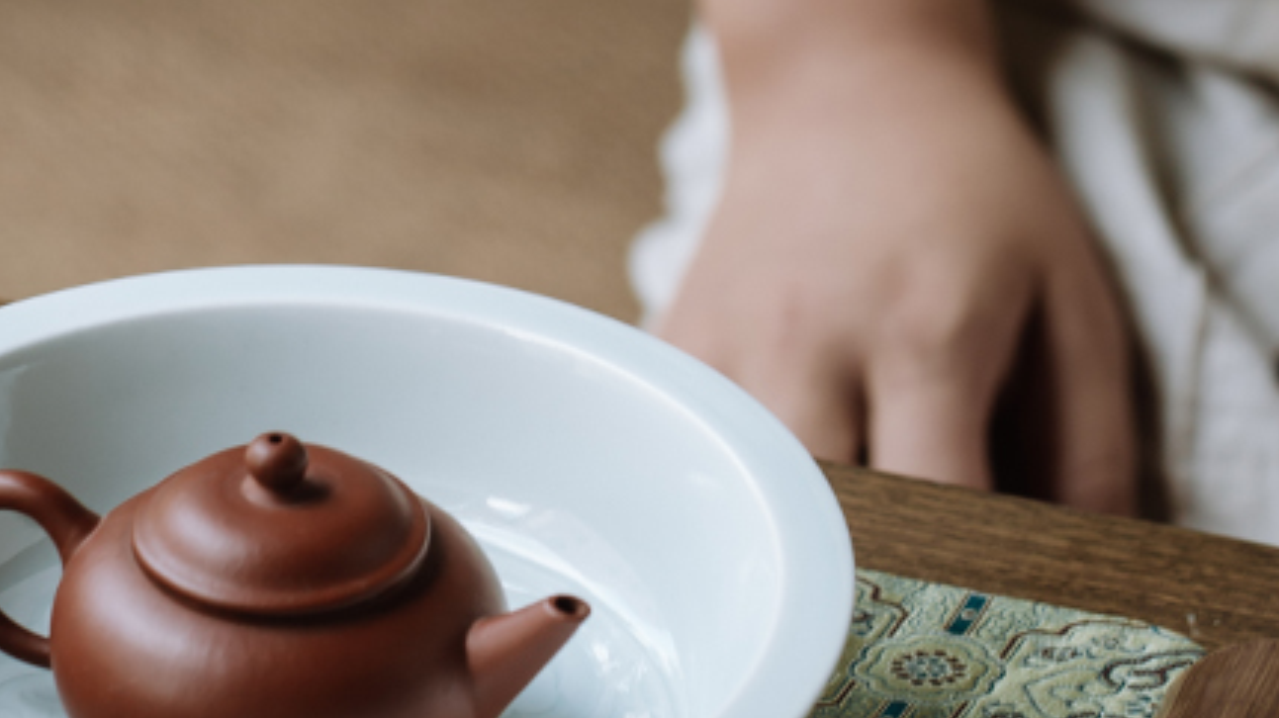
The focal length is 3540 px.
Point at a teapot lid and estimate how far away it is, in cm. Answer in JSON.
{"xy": [280, 529], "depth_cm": 57.1}
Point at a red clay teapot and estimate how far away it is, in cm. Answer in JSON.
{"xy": [265, 633], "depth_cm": 57.0}
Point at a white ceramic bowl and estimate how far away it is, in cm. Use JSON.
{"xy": [357, 384], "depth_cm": 66.5}
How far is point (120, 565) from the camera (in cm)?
58.4
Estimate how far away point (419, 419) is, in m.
0.67
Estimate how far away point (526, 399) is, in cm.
65.5
